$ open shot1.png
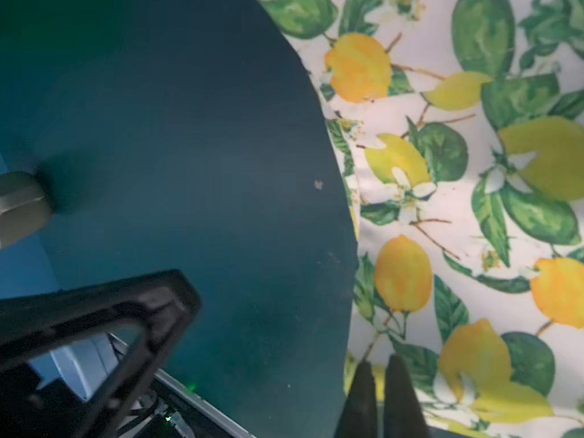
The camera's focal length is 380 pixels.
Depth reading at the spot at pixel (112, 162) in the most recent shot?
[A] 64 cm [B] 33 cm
[B] 33 cm

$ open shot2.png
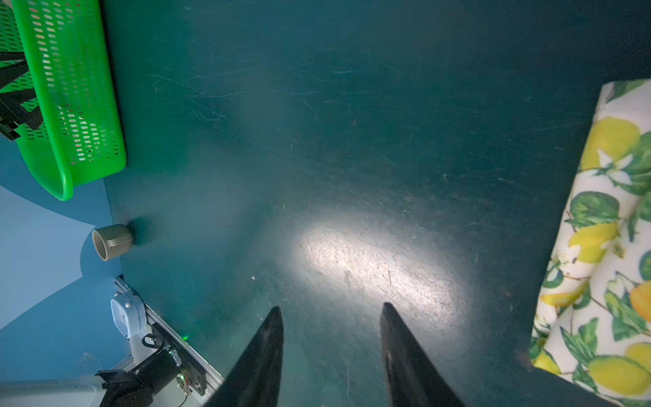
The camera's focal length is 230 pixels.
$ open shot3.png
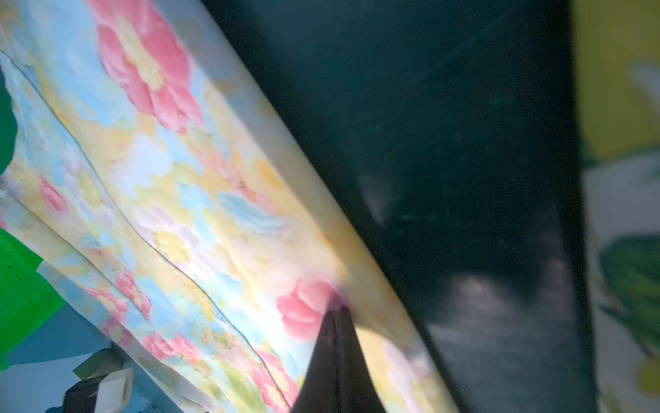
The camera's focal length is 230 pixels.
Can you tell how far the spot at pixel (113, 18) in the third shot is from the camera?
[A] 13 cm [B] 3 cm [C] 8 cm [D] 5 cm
[C] 8 cm

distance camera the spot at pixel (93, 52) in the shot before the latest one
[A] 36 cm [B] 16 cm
[A] 36 cm

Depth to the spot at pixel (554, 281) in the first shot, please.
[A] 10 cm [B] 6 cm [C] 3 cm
[A] 10 cm

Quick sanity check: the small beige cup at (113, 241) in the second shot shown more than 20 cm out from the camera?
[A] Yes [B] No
[A] Yes

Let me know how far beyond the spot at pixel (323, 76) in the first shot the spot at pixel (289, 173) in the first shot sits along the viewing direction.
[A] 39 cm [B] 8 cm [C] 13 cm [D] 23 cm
[B] 8 cm

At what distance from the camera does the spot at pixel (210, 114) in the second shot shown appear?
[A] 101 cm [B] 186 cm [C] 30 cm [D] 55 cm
[C] 30 cm

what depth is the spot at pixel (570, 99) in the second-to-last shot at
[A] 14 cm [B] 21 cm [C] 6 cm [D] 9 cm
[A] 14 cm

